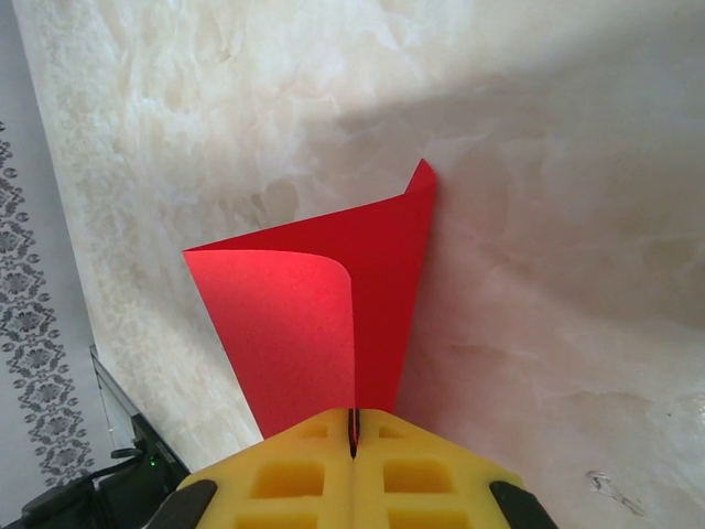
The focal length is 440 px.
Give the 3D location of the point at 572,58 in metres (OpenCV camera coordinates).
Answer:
(0.051, -0.049, 0.099)

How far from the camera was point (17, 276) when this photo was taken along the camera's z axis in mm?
597

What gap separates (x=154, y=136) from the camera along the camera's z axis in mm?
288

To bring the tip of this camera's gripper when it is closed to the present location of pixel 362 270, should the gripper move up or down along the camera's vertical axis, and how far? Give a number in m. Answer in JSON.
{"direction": "up", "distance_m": 0.035}

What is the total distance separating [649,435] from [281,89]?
0.172m

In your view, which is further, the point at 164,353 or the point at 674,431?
the point at 164,353

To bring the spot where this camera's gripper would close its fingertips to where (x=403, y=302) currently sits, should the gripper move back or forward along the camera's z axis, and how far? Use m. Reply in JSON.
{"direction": "forward", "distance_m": 0.024}

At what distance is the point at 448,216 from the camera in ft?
0.442

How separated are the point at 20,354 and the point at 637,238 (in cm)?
76.3

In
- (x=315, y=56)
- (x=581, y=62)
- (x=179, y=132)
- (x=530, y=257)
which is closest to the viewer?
(x=581, y=62)

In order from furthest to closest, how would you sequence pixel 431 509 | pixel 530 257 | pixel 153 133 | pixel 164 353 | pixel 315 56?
pixel 164 353 > pixel 153 133 > pixel 315 56 > pixel 530 257 > pixel 431 509

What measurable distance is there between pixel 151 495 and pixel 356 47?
467mm

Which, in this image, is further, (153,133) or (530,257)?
(153,133)

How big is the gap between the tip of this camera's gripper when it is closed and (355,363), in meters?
0.020

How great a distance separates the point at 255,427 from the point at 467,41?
0.253m

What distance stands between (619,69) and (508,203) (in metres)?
0.039

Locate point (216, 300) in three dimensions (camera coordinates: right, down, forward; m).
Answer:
(-0.044, 0.010, 0.139)

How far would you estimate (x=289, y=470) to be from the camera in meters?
0.071

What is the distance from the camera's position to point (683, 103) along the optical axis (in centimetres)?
8.7

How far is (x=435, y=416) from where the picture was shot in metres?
0.160

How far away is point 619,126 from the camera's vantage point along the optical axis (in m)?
0.096

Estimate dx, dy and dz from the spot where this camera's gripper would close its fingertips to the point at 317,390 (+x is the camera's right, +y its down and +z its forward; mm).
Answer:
(-11, -1, 30)

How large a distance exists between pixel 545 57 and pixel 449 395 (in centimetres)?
10.8

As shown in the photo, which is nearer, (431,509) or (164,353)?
(431,509)

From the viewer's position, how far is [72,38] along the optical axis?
37.1 cm

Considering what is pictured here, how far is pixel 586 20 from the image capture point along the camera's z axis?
96 mm

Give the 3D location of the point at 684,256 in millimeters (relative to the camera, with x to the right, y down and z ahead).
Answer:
(72, -3, 93)
